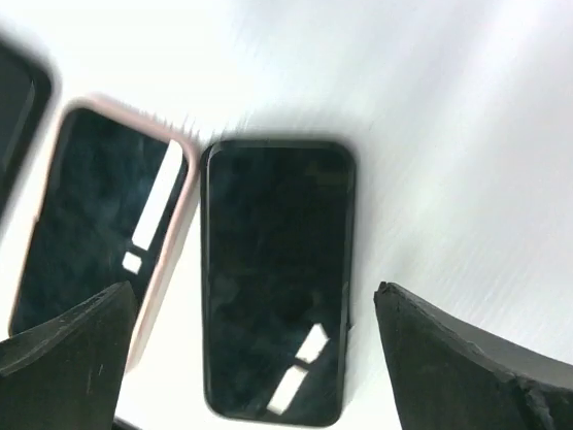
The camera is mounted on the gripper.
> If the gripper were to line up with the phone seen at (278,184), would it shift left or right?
right
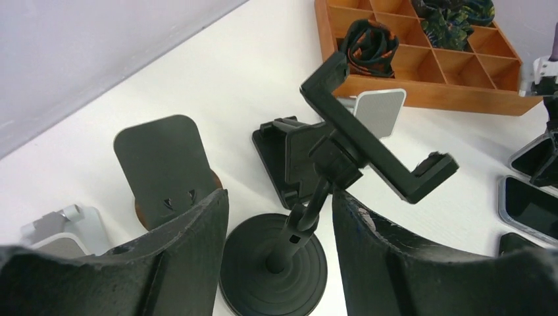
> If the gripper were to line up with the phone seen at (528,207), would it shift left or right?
right
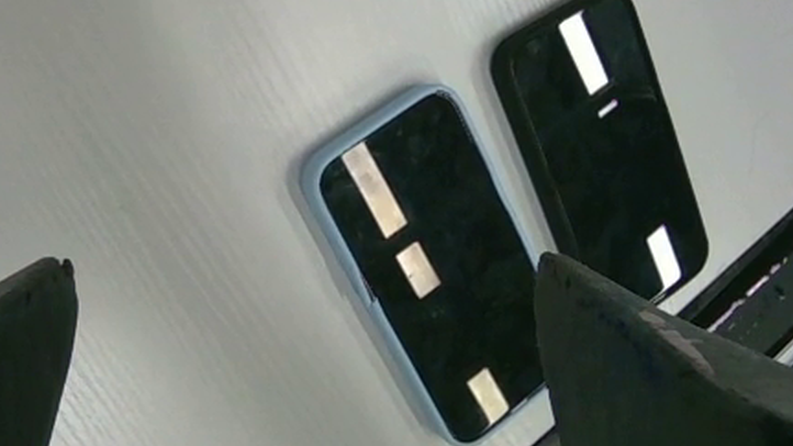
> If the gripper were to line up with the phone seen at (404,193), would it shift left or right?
right
